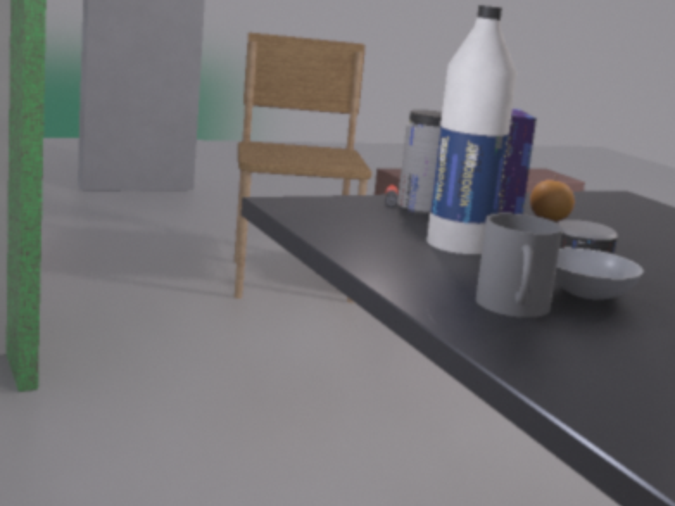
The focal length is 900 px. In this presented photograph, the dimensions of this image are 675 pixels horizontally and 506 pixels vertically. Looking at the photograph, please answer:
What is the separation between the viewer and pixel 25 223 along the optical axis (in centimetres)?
216.9

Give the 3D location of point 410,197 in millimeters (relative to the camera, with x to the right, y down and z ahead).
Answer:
(109, -83, 1327)

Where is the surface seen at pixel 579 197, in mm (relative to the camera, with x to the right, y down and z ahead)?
(427, -98, 1555)

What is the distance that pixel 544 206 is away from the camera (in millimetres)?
1329

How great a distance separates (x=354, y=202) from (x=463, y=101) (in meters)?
0.313

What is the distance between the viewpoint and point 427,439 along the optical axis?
2.212 metres

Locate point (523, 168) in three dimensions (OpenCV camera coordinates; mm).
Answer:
(270, -122, 1277)

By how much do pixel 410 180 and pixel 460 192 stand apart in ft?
0.664

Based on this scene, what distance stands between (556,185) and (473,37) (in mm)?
329

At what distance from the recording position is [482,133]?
110.4 centimetres

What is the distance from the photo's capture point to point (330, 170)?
295.0 cm

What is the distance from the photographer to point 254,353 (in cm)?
262.9

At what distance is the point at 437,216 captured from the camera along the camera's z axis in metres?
1.156

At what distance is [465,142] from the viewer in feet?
3.642

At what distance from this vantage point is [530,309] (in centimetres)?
93.6
